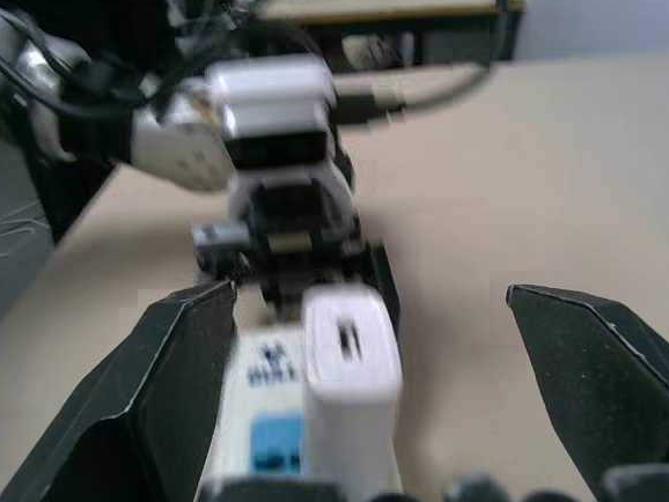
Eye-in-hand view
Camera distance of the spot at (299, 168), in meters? About 0.19 m
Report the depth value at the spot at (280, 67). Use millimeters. About 172 mm
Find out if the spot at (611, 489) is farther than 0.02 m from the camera Yes
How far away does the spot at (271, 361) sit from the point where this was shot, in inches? About 7 in
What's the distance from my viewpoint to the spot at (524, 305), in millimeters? About 98 mm
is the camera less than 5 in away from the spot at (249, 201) No
